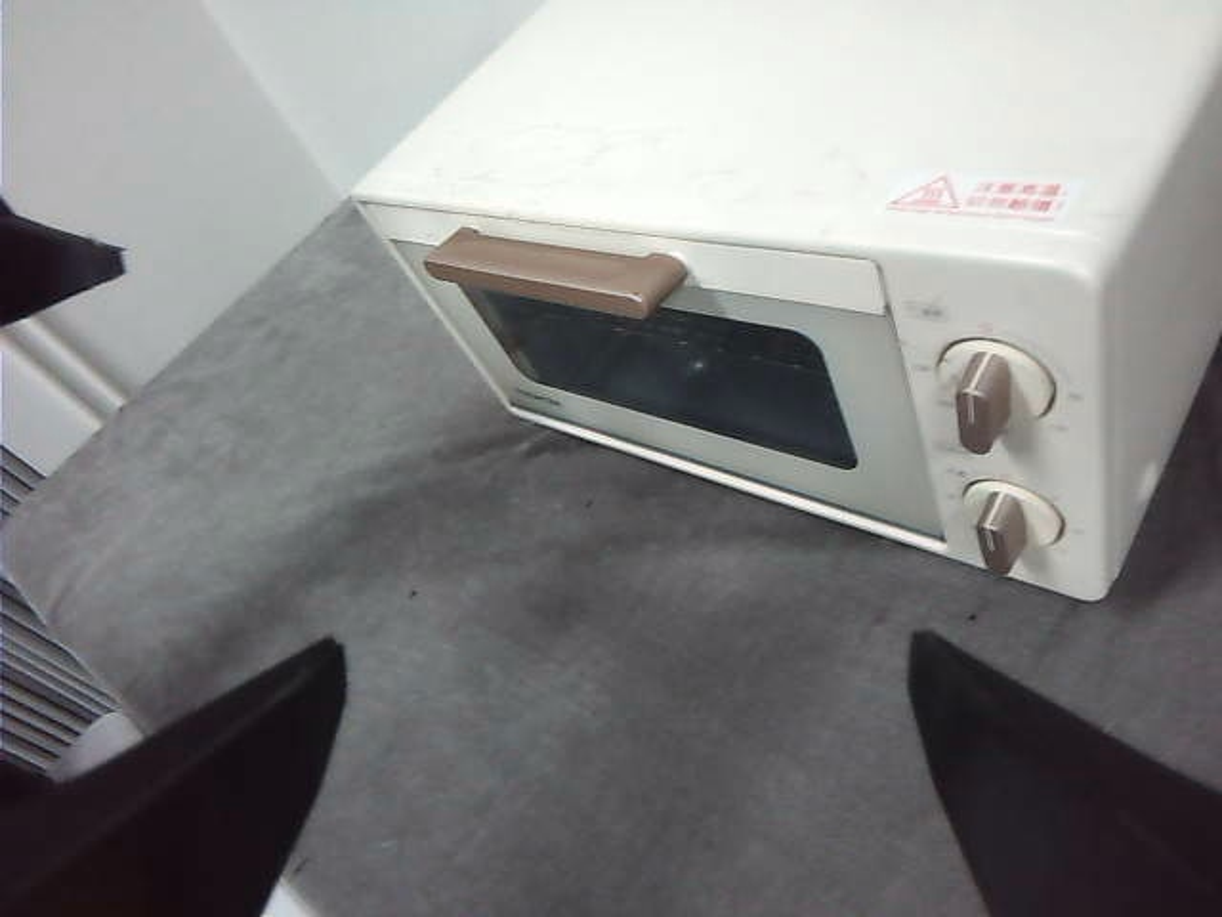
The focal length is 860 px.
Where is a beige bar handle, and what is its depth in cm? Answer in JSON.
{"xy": [621, 285], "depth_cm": 32.5}
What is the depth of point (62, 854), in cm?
7.1
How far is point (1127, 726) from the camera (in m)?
0.338
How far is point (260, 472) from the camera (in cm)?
68.4
